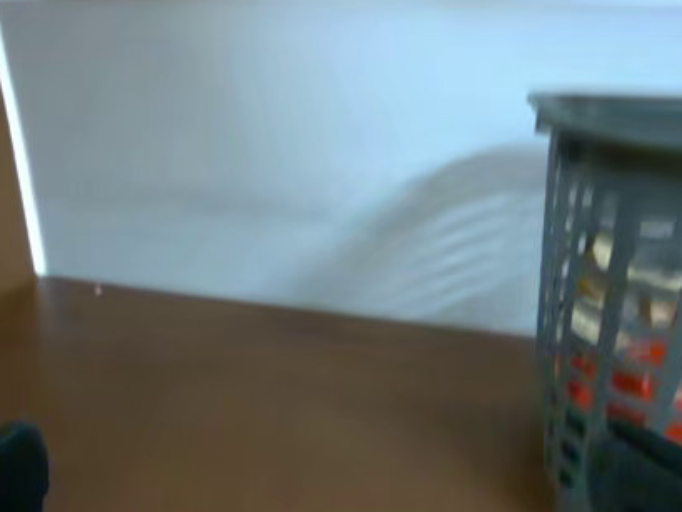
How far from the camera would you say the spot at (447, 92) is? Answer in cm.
57.5cm.
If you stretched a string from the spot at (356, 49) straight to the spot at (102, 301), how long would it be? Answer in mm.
439mm.
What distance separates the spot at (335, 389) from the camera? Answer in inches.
20.7in.
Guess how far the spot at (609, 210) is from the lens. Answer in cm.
27.0cm.
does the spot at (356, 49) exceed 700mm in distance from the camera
Nope.
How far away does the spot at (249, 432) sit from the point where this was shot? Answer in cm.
45.9cm.
